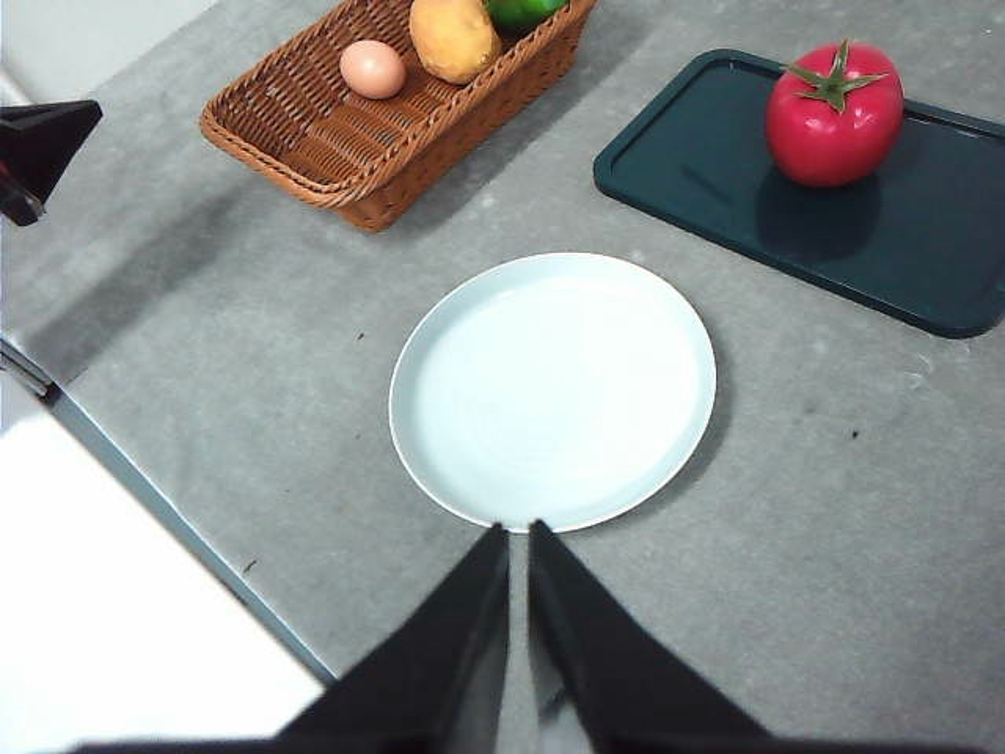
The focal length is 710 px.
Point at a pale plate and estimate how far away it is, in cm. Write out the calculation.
Location: (550, 390)
Edges: (388, 392), (715, 392)
Apparent size = 715 − 388 = 327 px
True size ≈ 18.5 cm
Distance = focal length × true size ÷ apparent size = 710 × 18.5 ÷ 327 = 40.2 cm
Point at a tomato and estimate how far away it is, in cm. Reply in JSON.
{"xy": [836, 112], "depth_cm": 39.6}
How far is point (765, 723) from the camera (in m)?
0.301
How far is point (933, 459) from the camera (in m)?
0.347
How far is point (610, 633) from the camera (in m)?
0.084
